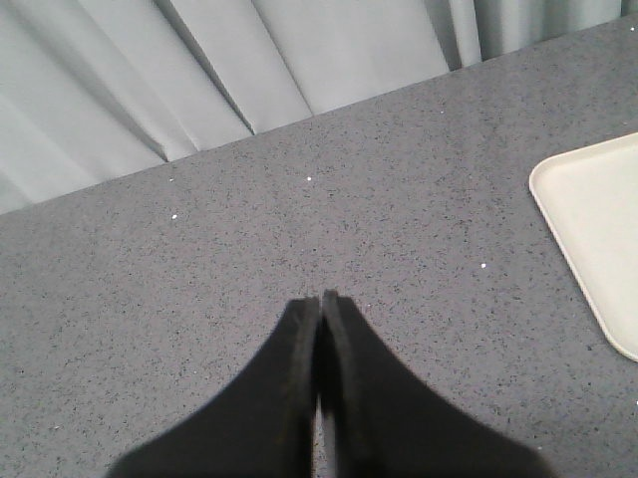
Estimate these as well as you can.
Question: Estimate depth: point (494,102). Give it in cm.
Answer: It's about 58.4 cm away.

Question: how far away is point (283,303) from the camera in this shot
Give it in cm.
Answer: I'd estimate 50.1 cm.

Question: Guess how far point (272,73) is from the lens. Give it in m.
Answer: 0.619 m.

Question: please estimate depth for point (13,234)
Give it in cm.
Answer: Roughly 73.6 cm.

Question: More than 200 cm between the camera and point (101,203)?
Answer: No.

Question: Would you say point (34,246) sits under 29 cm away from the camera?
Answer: No.

